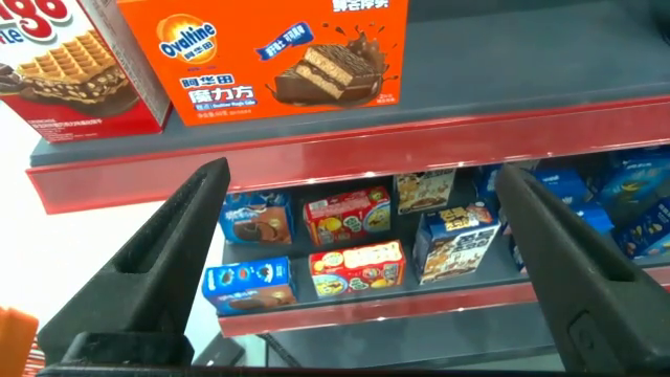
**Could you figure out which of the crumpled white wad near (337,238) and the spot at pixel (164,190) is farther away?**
Not found

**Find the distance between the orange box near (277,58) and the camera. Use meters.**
0.233

